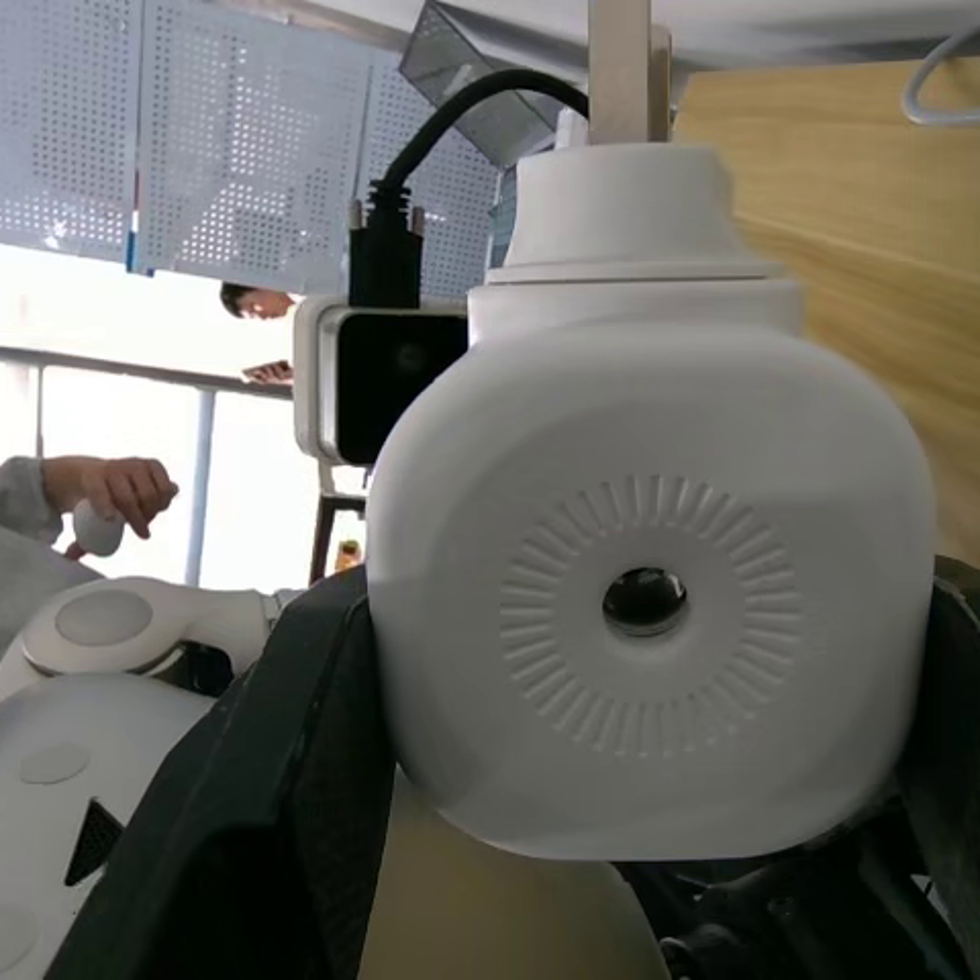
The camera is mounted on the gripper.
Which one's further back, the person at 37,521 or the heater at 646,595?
the person
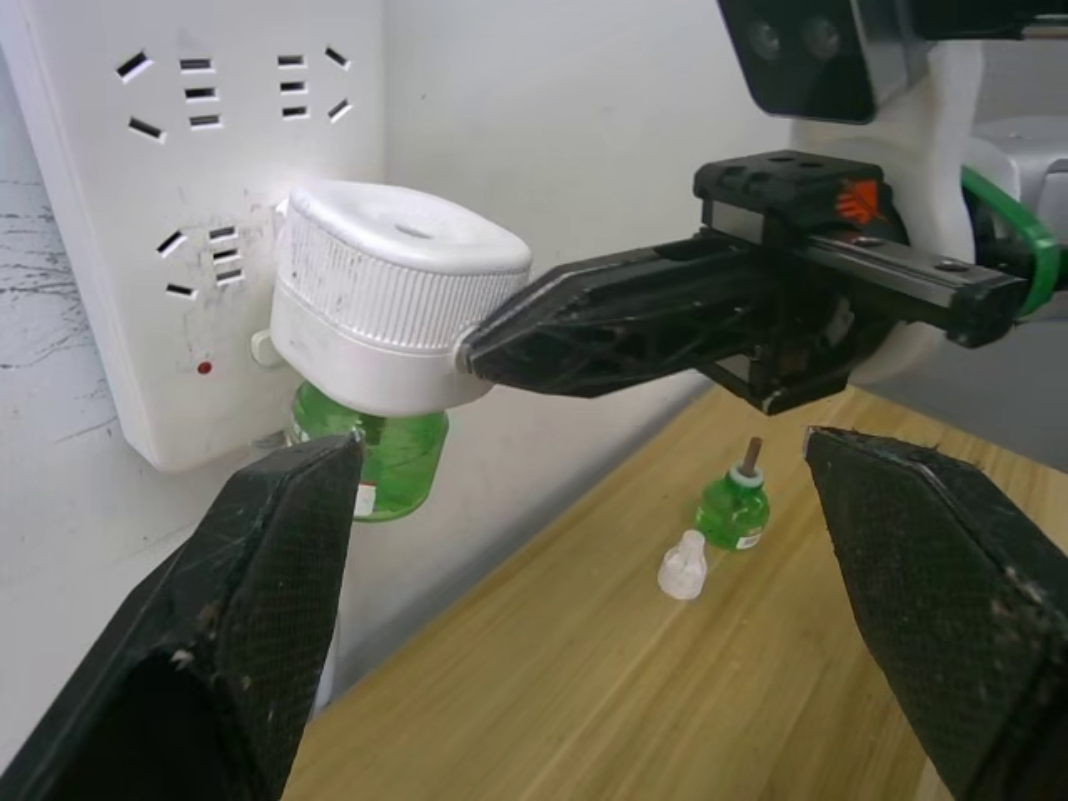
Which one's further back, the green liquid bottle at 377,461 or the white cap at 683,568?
the white cap
